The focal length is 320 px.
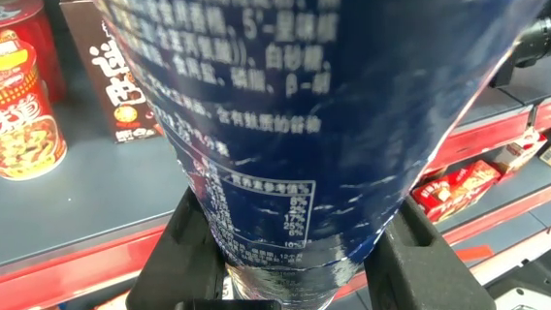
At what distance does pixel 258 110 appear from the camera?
1.63 inches

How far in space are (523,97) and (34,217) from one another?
2.190ft

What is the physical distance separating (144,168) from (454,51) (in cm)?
32.0

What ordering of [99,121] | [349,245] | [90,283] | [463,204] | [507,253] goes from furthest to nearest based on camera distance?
[507,253], [463,204], [99,121], [90,283], [349,245]

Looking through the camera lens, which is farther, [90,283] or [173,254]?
[90,283]

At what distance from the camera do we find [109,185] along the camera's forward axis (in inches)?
11.73

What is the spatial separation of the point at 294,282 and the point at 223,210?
3.5 centimetres

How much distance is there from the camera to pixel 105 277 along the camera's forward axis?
26.4 cm

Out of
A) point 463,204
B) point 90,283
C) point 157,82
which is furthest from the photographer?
point 463,204

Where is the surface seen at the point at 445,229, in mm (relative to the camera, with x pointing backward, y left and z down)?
(-741, -387, 170)

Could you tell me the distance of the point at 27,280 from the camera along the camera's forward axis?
0.236 meters

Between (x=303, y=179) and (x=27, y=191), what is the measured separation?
1.087 ft

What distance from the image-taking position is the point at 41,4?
0.327 meters

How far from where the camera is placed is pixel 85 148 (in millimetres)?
326

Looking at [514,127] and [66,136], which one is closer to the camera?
[66,136]

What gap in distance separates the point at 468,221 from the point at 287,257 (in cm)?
82.1

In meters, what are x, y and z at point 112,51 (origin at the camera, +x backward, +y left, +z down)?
(-0.268, 0.139, -0.087)

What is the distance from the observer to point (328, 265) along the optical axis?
0.079 metres

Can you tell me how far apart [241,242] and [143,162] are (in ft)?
0.920

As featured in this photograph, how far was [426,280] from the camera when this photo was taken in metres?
0.071

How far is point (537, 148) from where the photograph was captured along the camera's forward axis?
0.823 m

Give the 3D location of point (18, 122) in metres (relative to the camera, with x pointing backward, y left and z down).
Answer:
(-0.253, 0.210, -0.027)

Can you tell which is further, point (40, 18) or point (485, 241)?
point (485, 241)
